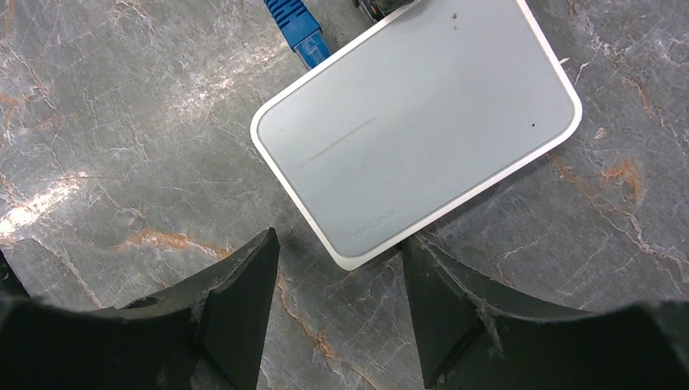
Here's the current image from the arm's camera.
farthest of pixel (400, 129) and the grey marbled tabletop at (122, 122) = the grey marbled tabletop at (122, 122)
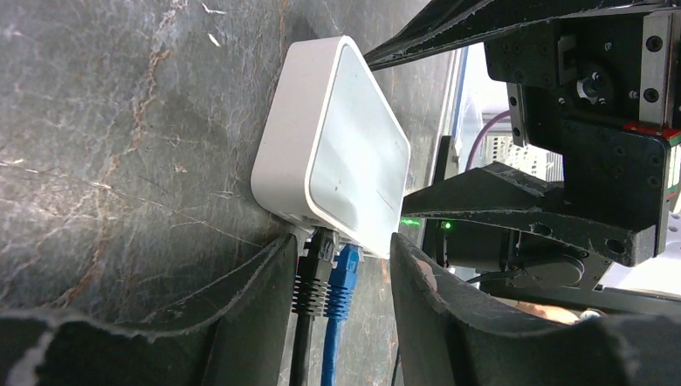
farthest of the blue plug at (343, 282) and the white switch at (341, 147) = the blue plug
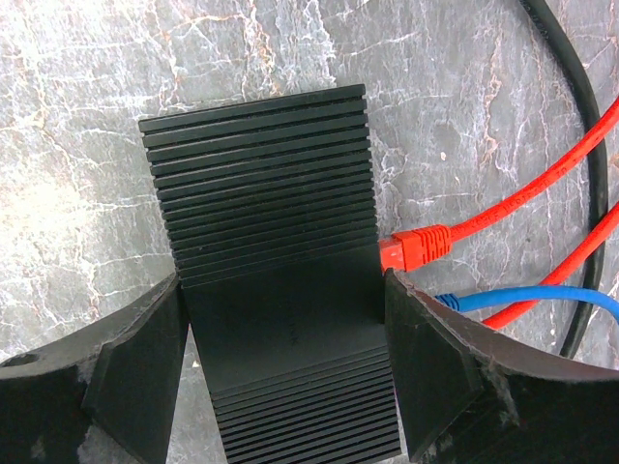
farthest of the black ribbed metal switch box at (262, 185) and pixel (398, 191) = pixel (398, 191)
